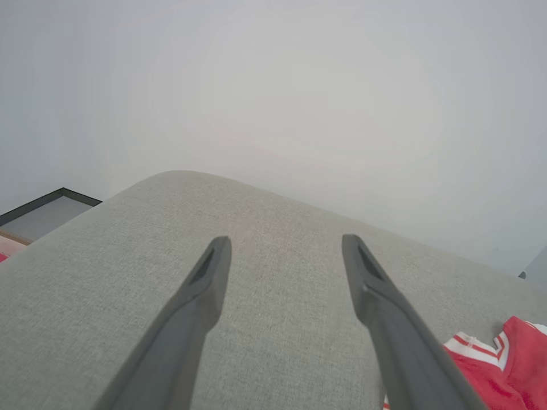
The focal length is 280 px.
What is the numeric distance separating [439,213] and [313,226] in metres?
0.460

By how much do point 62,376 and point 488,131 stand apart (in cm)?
75.0

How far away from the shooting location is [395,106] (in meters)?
0.565

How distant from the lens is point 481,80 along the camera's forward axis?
1.605 ft

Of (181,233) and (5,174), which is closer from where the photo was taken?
(181,233)

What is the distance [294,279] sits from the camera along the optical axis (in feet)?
0.966

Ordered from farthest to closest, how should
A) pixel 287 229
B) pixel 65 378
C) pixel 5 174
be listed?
pixel 5 174 → pixel 287 229 → pixel 65 378

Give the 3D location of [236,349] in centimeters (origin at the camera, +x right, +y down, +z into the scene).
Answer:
(-3.0, 11.8, 23.1)

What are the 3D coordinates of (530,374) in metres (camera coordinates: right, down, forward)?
(0.226, 0.151, 0.224)

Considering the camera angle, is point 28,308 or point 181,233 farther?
point 181,233

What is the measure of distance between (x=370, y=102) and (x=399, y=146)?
0.122 meters

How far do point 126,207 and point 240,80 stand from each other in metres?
0.385

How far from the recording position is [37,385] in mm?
197

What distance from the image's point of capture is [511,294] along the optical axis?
0.317 m

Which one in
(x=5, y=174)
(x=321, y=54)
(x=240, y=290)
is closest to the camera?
(x=240, y=290)

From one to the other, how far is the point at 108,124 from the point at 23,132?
19.5 centimetres

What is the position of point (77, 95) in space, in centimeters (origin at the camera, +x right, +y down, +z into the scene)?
(-49.9, -27.9, 71.3)

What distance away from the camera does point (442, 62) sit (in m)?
0.488

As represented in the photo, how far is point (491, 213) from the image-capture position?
0.638 m

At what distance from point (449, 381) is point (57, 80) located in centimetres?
93.5

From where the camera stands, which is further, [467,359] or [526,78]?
[526,78]

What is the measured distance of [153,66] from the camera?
63.7 centimetres

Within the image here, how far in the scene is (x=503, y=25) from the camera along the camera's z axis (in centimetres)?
43.2
